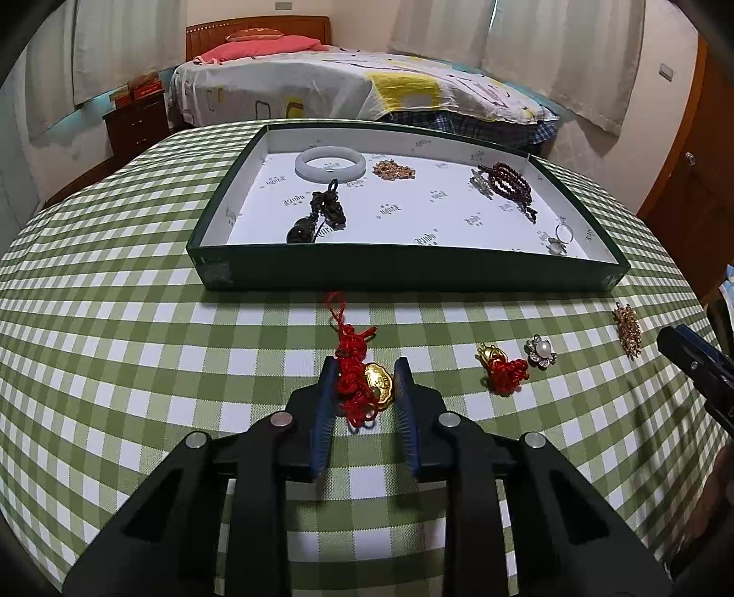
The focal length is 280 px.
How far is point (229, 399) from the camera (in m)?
0.113
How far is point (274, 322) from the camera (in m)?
0.142
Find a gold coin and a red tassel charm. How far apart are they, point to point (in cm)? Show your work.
Gold coin: pixel (378, 378), depth ≈ 12.3 cm
Red tassel charm: pixel (505, 374), depth ≈ 12.0 cm
Offset in the image plane ≈ 6.1 cm
Depth offset = 12.3 - 12.0 = 0.3 cm
Total distance = √(offset in the image plane² + depth offset²) = √(6.1² + 0.3²) = 6.1 cm
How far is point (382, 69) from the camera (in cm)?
49.9
